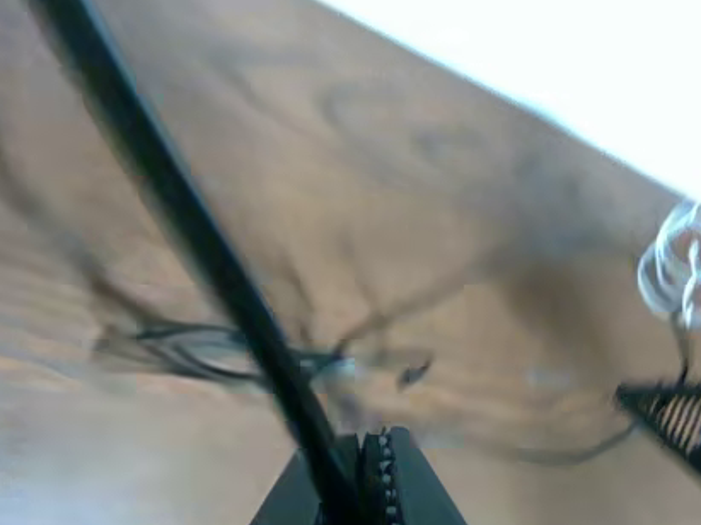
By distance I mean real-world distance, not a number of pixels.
(1) Between the point at [558, 17] and the point at [492, 493], what's the distance? Reply in plain English.
Solution: About 43.3 centimetres, straight-line.
(2) Between the point at [270, 299] and the point at [633, 258], what's the distance? Reply in plain English.
Solution: About 51.4 centimetres, straight-line.
(3) Between the point at [485, 77] and the point at [473, 70], what's the distance? Reply in plain English.
Solution: About 1.9 centimetres, straight-line.
(4) Tell me: the point at [633, 258] or the point at [202, 488], which is nearer the camera? Reply in plain English.
Solution: The point at [202, 488] is closest.
(5) Which of these two is further from the camera: the point at [270, 299], the point at [558, 17]? Reply in plain English.
Solution: The more distant is the point at [558, 17].
(6) How far is the point at [492, 493] from where the picture was taken? Reply in plain English.
Solution: It's 49.5 centimetres away.
(7) depth of the point at [485, 77]
Reply in plain English.
Solution: 58.7 centimetres or so.
